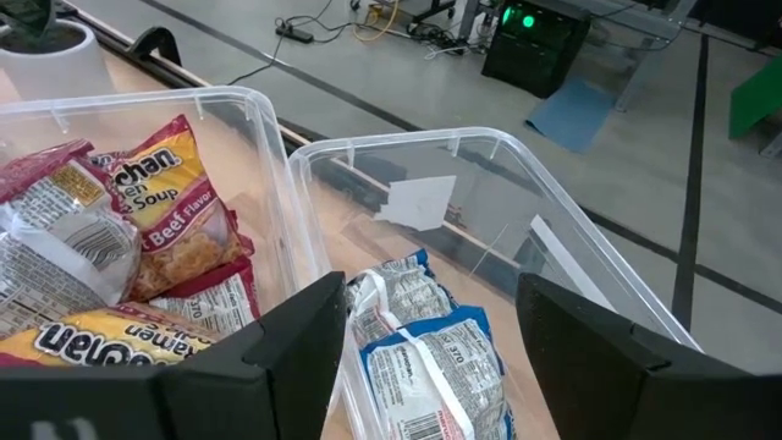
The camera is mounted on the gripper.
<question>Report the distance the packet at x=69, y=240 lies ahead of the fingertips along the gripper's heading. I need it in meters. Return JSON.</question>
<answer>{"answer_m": 0.087}</answer>
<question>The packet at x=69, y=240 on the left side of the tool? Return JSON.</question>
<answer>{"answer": true}</answer>
